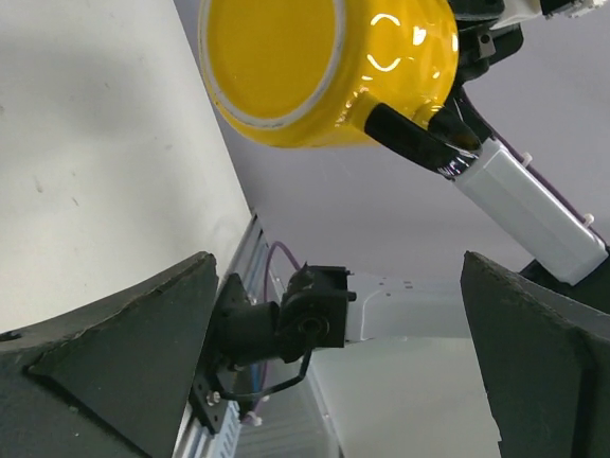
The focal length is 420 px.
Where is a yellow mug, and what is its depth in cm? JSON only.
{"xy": [330, 45], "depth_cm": 13.5}
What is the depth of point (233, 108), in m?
0.161
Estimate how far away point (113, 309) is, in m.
0.090
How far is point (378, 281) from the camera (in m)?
0.445
